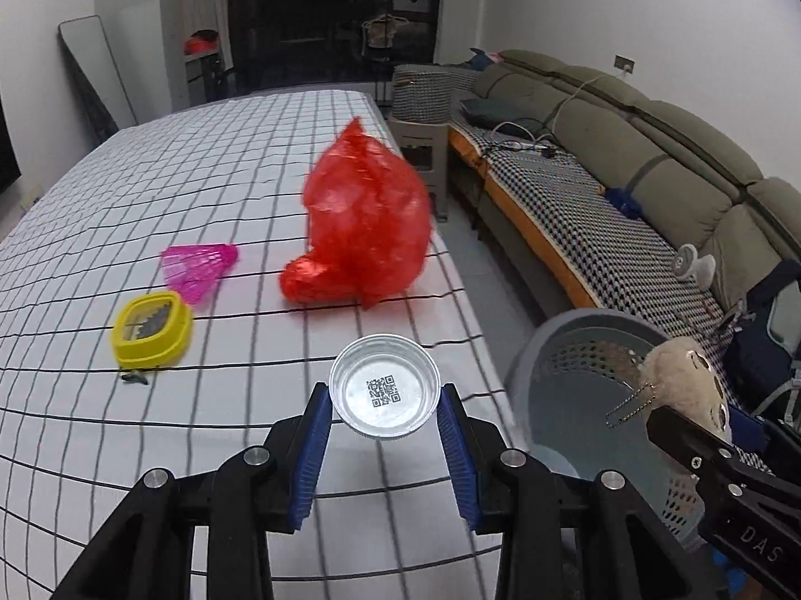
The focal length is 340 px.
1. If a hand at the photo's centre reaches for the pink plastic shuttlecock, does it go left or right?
left
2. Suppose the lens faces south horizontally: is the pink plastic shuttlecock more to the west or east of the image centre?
east
